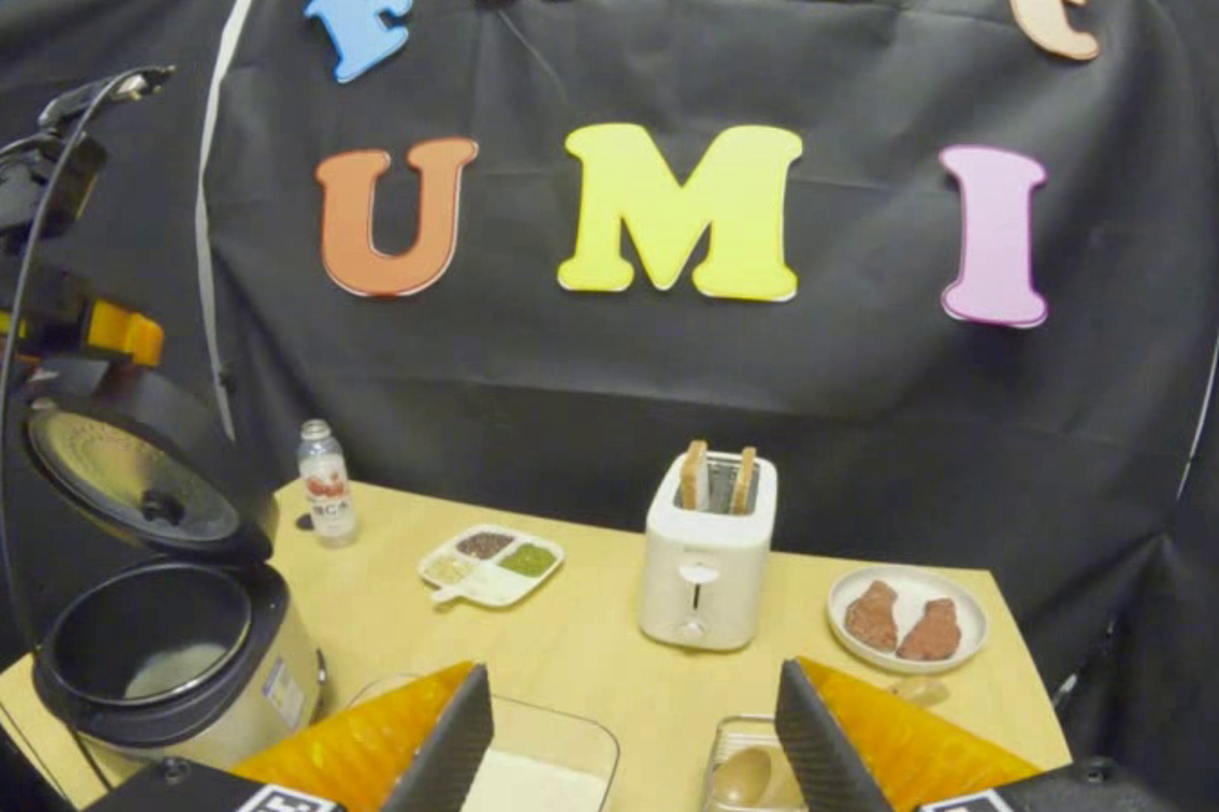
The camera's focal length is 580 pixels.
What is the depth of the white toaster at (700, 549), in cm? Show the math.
Actual size ≈ 12.0 cm
Edge pixels: (646, 540), (766, 560)
Apparent size = √((766 − 646)² + (560 − 540)²) = 122 px
Distance from the camera = focal length × actual size / apparent size = 580 × 12.0 / 122 = 57.0 cm
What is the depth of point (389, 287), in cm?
90.3
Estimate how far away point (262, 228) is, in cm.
88.5
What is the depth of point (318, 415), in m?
0.989
